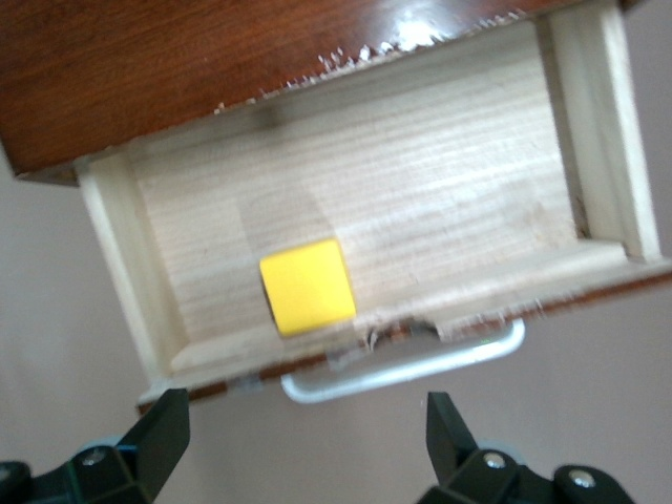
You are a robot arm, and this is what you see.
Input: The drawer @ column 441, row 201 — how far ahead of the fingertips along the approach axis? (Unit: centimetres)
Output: It's 13.2 centimetres.
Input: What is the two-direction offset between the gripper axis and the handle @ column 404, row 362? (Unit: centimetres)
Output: The alignment correction needed for the handle @ column 404, row 362 in the gripper's own frame is 5.9 centimetres right and 3.2 centimetres down.
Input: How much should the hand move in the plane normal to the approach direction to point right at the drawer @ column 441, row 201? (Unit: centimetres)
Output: Move the gripper 8.4 centimetres right and 8.2 centimetres up.
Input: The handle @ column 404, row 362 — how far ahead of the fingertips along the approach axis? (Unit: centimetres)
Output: It's 12.0 centimetres.
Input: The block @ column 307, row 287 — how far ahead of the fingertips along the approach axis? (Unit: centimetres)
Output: It's 8.6 centimetres.
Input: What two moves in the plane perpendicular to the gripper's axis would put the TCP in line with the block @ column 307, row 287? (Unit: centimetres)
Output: Aligning the claw with the block @ column 307, row 287 in the gripper's frame takes 0.7 centimetres left and 3.0 centimetres up.
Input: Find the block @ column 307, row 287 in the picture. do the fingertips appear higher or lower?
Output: In the picture, the fingertips appear lower than the block @ column 307, row 287.
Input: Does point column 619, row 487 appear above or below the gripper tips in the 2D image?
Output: In the 2D image, point column 619, row 487 is below the gripper tips.
